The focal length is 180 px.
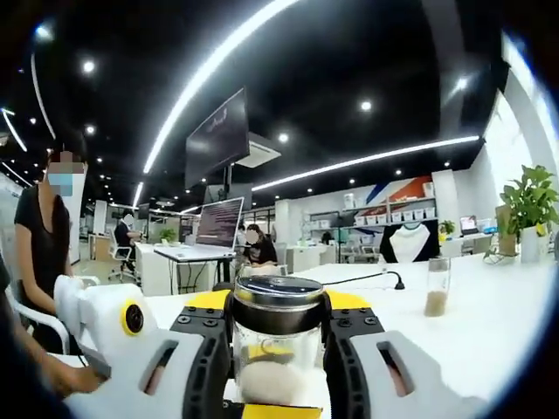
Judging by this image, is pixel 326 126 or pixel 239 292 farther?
pixel 326 126

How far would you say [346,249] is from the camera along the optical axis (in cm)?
459.5

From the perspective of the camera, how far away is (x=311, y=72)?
1828 millimetres

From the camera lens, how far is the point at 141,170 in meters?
4.048

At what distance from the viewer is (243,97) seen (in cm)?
68.4

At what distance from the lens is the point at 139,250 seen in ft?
5.687

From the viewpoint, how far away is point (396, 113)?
2366 mm

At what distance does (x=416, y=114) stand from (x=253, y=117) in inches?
114.32

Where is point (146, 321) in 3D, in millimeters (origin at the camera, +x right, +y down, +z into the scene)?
(-101, 87, 95)

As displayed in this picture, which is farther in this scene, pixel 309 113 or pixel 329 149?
pixel 329 149

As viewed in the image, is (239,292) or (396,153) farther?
(396,153)

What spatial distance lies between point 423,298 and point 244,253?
93.89 inches

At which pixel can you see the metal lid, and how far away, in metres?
(278, 293), 0.087 metres

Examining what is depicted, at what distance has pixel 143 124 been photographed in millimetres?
2425

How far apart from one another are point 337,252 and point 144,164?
5416 millimetres

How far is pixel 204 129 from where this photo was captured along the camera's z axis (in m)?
0.886

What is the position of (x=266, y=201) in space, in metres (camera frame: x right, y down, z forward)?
(-0.357, -0.280, 6.111)

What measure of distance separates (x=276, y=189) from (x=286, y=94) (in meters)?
3.787
